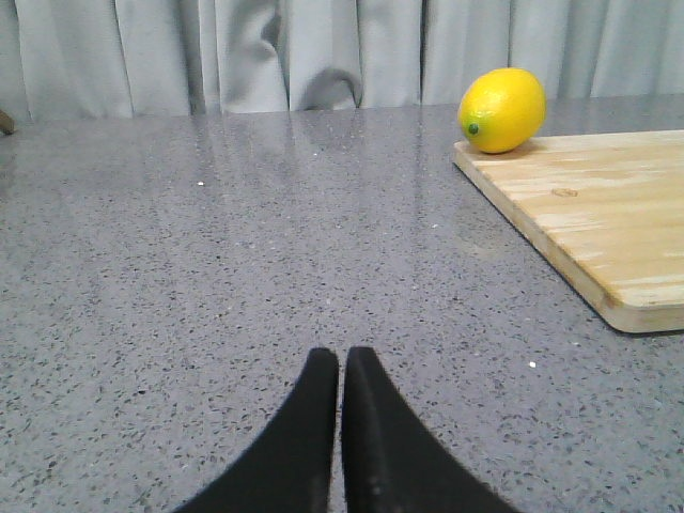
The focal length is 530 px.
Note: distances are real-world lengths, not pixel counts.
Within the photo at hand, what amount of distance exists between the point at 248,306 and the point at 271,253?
0.061m

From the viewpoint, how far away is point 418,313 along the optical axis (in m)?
0.274

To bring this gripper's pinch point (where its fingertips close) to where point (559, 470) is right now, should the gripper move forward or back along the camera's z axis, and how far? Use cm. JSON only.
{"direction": "forward", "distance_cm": 7.0}

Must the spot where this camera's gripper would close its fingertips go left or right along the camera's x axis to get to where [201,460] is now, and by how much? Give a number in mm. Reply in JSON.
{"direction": "left", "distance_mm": 51}

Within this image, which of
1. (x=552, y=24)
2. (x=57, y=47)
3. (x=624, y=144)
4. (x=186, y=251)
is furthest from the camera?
(x=552, y=24)

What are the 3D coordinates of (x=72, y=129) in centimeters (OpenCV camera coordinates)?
(-32.7, -12.7, 64.3)

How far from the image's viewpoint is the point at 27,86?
663mm

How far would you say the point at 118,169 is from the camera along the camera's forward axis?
1.646 ft

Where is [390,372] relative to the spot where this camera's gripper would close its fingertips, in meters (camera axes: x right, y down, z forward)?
(0.022, 0.028, 0.118)

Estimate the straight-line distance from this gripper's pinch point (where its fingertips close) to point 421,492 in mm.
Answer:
51

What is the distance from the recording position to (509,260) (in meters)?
0.324

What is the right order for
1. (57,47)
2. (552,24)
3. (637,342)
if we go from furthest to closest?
(552,24)
(57,47)
(637,342)

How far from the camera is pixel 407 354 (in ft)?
0.805

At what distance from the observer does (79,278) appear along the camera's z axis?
31.7 centimetres

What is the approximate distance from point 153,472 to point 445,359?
0.422 feet

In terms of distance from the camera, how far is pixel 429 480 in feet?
0.226

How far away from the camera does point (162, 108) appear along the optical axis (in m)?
0.698

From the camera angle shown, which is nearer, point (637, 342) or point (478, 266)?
point (637, 342)

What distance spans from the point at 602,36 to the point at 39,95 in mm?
735

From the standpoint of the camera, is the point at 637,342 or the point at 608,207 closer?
the point at 637,342

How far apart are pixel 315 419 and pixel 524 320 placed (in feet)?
0.681

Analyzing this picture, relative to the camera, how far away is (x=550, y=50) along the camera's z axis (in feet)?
2.307

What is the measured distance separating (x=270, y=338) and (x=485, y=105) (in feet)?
0.871

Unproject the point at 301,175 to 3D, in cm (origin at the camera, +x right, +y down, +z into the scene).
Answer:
(-3.7, -5.3, 47.4)

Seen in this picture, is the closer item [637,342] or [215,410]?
[215,410]

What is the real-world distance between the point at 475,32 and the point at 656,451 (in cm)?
60.0

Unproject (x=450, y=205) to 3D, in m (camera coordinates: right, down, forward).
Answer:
(0.083, -0.022, 0.404)
